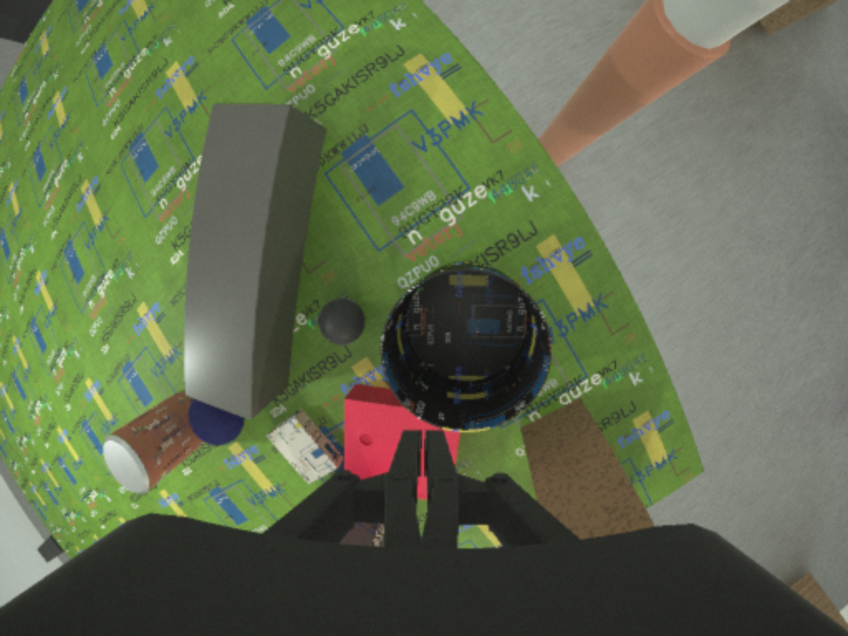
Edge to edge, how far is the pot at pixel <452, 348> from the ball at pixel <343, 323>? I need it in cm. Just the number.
3

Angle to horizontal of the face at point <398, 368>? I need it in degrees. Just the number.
89

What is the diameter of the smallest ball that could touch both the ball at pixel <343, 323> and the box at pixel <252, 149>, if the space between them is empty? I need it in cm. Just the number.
3

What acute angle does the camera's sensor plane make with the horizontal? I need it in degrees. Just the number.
14

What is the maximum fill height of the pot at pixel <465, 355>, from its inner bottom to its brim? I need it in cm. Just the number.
9

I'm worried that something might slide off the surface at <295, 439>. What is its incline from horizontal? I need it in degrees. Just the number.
0

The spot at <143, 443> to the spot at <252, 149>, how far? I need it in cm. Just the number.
28

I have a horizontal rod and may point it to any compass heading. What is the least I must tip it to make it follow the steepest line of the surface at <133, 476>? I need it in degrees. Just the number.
1

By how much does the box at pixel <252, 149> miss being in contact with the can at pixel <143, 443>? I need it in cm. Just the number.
6

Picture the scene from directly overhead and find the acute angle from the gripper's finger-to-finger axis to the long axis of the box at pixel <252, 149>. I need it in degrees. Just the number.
79

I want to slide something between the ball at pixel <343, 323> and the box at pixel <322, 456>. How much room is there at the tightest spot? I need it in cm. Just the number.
9

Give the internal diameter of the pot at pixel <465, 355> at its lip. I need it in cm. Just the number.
11

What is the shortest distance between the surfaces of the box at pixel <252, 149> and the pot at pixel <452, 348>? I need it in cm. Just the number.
10

